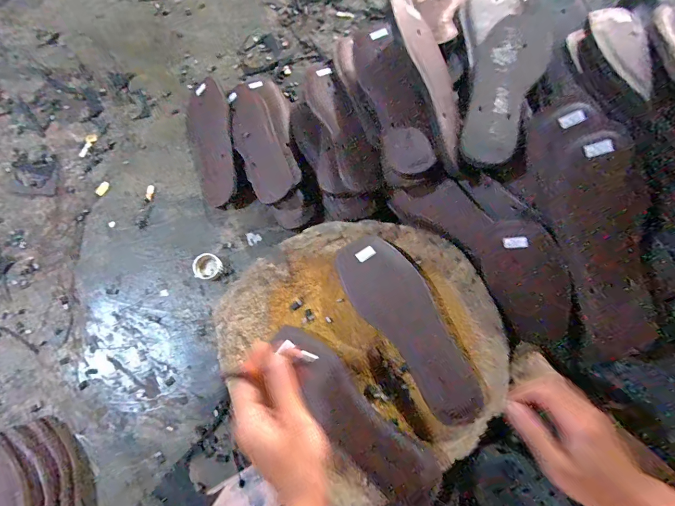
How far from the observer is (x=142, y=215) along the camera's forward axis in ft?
1.987

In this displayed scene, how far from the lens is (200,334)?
1.780 feet

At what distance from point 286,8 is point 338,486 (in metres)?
0.866

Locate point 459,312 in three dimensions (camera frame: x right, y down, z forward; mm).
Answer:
(163, 79, 466)

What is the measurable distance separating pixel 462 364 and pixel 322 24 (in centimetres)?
71.8

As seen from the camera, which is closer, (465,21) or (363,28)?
(465,21)

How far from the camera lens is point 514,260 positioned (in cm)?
43.8

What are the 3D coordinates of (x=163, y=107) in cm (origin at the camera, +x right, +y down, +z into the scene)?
(-33.3, -27.9, 66.7)

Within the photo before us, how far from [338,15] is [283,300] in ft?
2.085

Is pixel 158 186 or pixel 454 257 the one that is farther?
pixel 158 186

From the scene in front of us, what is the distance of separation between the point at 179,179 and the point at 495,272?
20.96 inches

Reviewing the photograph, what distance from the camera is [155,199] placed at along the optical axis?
2.009ft

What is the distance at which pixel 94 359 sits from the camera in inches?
20.97

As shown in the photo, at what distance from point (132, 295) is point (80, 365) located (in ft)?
0.402

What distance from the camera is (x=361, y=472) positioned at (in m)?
0.414

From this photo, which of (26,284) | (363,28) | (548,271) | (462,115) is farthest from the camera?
(363,28)

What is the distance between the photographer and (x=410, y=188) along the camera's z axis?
0.481 meters

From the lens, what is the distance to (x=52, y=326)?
0.551 metres

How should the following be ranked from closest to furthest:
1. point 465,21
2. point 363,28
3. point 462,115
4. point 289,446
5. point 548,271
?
point 289,446 < point 548,271 < point 462,115 < point 465,21 < point 363,28

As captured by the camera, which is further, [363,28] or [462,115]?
[363,28]

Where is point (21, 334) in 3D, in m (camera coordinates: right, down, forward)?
(-0.503, 0.130, 0.555)

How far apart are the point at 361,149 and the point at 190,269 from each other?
0.335 metres

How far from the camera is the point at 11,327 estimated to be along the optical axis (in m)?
0.560
